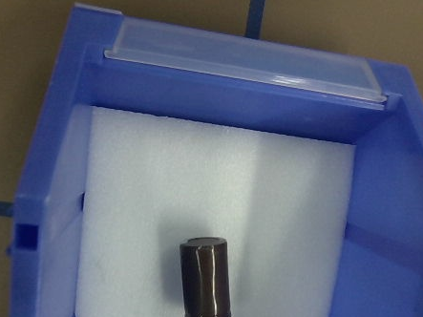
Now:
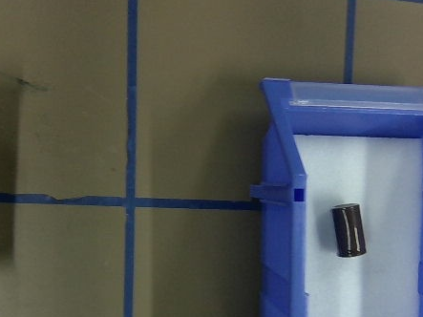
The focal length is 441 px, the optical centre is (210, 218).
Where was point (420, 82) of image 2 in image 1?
[369, 54]
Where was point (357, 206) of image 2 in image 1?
[224, 245]
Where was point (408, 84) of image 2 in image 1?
[348, 54]
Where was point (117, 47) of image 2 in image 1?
out of view
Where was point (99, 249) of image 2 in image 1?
out of view
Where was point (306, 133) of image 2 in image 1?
[158, 111]
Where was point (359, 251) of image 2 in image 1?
out of view
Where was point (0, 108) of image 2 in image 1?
out of view
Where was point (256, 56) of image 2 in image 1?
out of view
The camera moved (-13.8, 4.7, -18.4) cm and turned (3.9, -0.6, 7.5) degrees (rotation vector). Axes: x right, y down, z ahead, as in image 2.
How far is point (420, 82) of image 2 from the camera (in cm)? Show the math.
In image 1: (369, 54)
Lens distortion: small
Without the rotation = (369, 54) rotated by (-3.9, 0.6, -7.5) degrees = (350, 68)
Parallax in x = 350 - 420 = -70 px
Pixels from centre = 350 - 210 = 140 px
Depth = (focal length × move right - pixels from centre × move ahead) / parallax = (441 × (-13.8) - 140 × (-18.4)) / (-70) = (-6085.8 - (-2576)) / (-70) = -3509.8 / (-70) = 50.1 cm
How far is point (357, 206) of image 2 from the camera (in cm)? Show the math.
In image 1: (224, 245)
Lens distortion: small
Without the rotation = (224, 245) rotated by (-3.9, 0.6, -7.5) degrees = (234, 273)
Parallax in x = 234 - 357 = -123 px
Pixels from centre = 234 - 210 = 24 px
Depth = (focal length × move right - pixels from centre × move ahead) / parallax = (441 × (-13.8) - 24 × (-18.4)) / (-123) = (-6085.8 - (-441.6)) / (-123) = -5644.2 / (-123) = 45.9 cm
